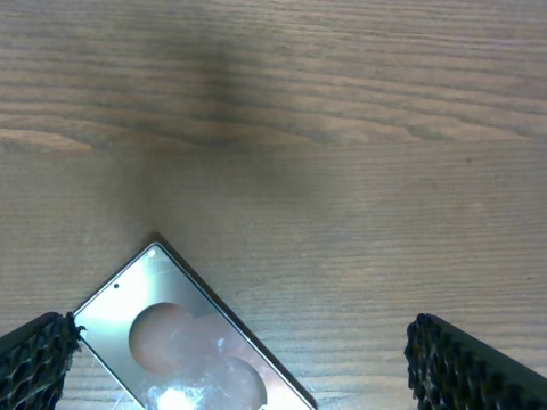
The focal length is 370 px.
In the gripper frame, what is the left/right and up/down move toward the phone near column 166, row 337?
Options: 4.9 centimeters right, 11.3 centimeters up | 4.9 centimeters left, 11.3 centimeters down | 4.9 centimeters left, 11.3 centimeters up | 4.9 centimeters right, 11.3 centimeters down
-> 4.9 centimeters left, 11.3 centimeters down
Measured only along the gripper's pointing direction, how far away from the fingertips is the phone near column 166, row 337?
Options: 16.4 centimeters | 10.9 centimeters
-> 10.9 centimeters
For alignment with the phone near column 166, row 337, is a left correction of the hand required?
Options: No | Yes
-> Yes
